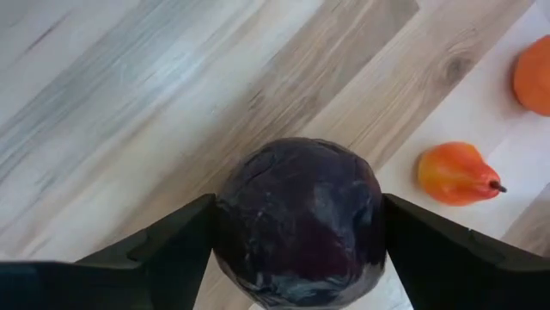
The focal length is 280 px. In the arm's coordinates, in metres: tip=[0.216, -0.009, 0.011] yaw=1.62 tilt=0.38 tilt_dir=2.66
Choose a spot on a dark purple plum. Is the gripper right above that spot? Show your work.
Dark purple plum: at (299, 221)
Spot straight below the gripper: (302, 206)
Gap right in the picture ≈ -0.008 m
Gap up in the picture ≈ -0.001 m
Picture right, in the arm's axes = (cos(yaw), sin(yaw)) = (cos(1.62), sin(1.62)) = (-0.049, 0.999)
Picture up, in the arm's axes = (-sin(yaw), cos(yaw)) = (-0.999, -0.049)
Move = gap right · picture right + gap up · picture up = -0.008 · (-0.049, 0.999) + (-0.001) · (-0.999, -0.049) = (0.001, -0.008) m
Goal = tip + move = (0.216, -0.009) + (0.001, -0.008) = (0.217, -0.017) m
Length of the move = √(0.001² + (-0.008)²) = 0.008 m
Lined up (within 0.02 m)? 0.008 < 0.02, so yes
